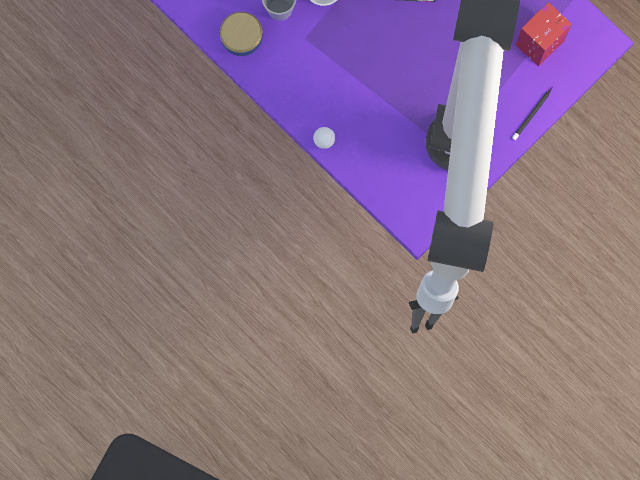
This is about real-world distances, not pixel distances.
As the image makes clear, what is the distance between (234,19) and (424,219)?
550 millimetres

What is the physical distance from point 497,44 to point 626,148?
4.899 feet

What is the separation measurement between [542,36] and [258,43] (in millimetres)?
562

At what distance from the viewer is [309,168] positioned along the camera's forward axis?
4540 mm

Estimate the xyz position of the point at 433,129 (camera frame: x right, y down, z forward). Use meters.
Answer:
(0.217, -0.211, 3.605)

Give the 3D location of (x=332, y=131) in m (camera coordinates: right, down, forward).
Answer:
(0.025, -0.214, 3.724)

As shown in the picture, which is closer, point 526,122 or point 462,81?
point 462,81

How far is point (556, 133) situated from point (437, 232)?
4.845 ft

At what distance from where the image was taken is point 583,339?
14.642 feet

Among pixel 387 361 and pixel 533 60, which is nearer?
pixel 533 60

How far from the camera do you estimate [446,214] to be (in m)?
3.165

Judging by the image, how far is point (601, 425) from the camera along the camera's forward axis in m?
4.426

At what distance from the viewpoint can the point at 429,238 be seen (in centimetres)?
371.5

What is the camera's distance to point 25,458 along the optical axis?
4.420 metres

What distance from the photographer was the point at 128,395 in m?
4.445

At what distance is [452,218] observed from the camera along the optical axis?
315.5 centimetres
